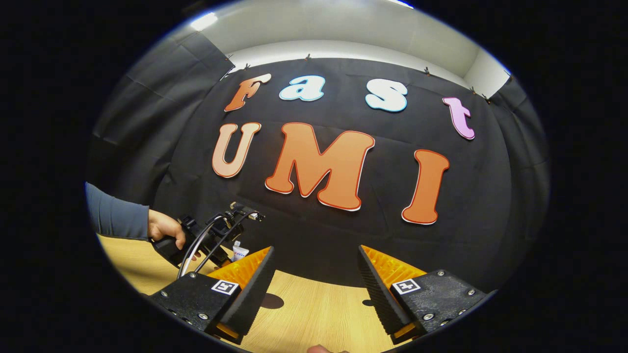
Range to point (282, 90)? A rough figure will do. around 26 inches
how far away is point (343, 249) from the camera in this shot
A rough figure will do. around 20 inches
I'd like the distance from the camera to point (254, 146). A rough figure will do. around 24 inches
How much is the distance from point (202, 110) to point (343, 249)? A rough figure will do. around 47 inches
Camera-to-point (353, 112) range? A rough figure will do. around 21 inches
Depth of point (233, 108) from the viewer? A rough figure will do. around 28 inches
